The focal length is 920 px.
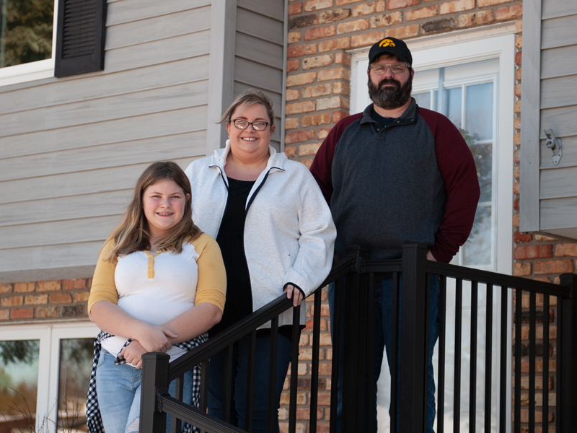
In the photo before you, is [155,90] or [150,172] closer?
[150,172]

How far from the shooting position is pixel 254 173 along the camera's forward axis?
3.05 m

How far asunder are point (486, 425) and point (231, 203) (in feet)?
3.98

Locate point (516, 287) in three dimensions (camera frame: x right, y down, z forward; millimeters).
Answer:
(883, 275, 3545)

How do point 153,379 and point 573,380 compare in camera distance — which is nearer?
point 153,379

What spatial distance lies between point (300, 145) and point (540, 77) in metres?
1.61

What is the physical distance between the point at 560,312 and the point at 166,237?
1.98 meters

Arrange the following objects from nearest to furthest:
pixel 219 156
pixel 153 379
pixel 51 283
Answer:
1. pixel 153 379
2. pixel 219 156
3. pixel 51 283

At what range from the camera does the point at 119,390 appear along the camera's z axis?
267 cm

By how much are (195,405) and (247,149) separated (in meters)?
0.83

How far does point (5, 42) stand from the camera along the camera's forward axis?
5.68 m

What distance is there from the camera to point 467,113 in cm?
463

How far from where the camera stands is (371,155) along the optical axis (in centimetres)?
323

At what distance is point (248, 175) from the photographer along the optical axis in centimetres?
304

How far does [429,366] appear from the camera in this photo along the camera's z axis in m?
3.05

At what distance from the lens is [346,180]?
129 inches

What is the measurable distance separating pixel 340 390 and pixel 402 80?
1109 mm

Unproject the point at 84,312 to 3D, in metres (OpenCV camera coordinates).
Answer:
(-1.35, 0.63, 6.05)

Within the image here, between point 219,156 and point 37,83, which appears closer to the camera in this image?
point 219,156

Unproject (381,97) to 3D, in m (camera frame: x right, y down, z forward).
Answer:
(0.33, -0.43, 3.27)

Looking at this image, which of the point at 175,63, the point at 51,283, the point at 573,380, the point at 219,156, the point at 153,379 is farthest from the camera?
the point at 51,283

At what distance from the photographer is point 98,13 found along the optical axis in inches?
206

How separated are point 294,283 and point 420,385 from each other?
552 mm
